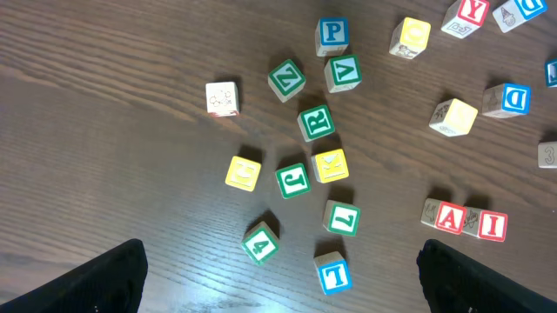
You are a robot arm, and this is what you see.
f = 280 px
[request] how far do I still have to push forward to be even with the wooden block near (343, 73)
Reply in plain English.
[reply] 9.2 inches or so.
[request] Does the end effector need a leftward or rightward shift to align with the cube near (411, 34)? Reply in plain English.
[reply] Right.
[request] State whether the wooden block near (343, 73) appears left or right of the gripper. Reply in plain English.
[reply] For the wooden block near (343, 73), it's right.
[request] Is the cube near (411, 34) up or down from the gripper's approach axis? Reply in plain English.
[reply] Move up.
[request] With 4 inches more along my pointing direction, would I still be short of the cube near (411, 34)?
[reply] Yes
